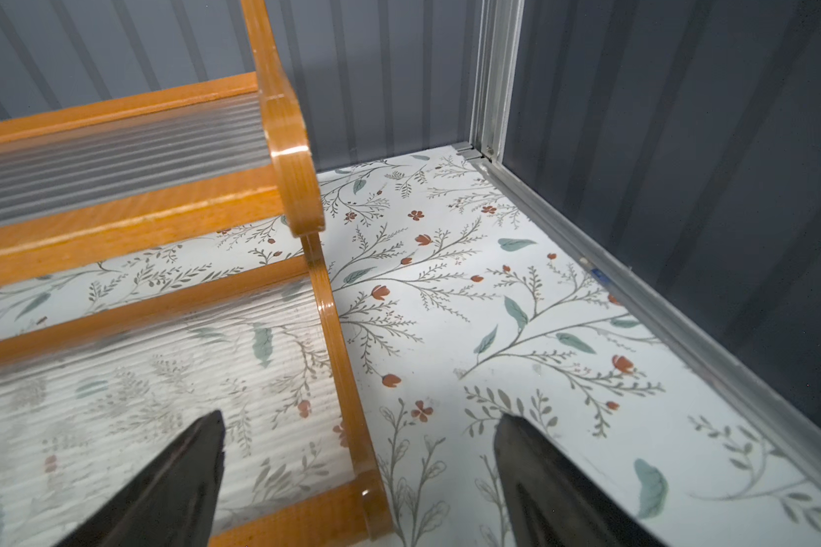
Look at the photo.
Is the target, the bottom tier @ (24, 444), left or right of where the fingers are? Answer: left
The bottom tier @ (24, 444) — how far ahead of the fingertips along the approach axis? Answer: 2.8 inches
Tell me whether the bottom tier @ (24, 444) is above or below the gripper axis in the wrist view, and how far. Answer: 4.4 inches down
